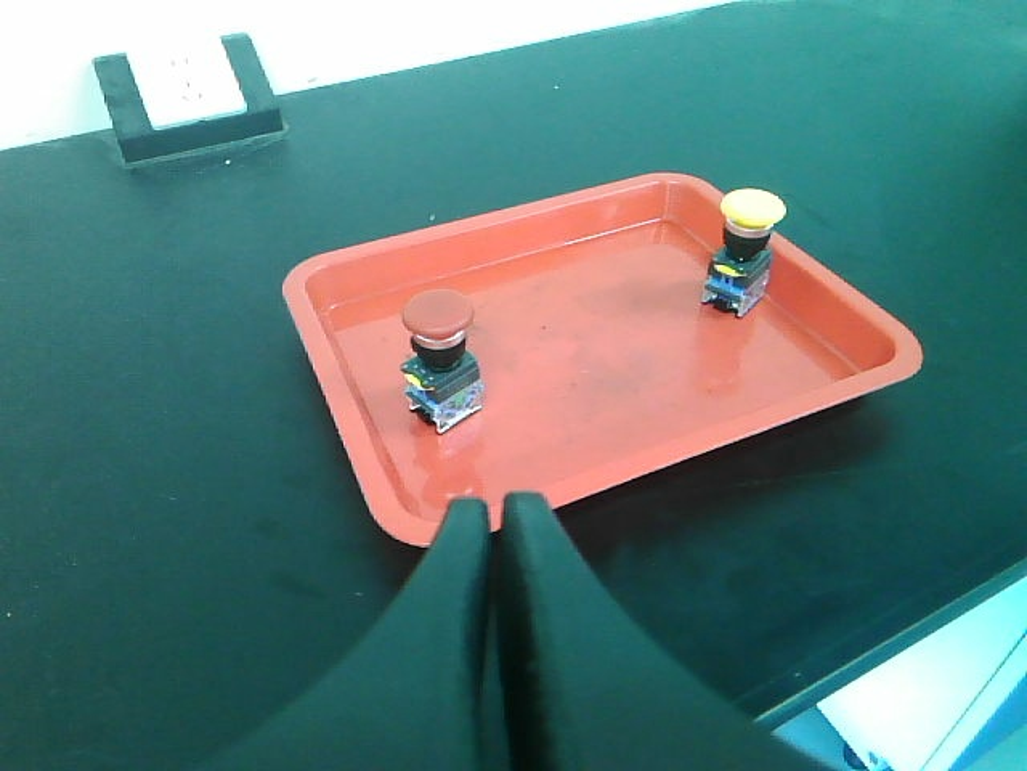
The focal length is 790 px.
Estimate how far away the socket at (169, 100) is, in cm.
70.6
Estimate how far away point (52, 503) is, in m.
0.426
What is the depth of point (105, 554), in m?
0.399
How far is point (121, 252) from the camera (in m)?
0.614
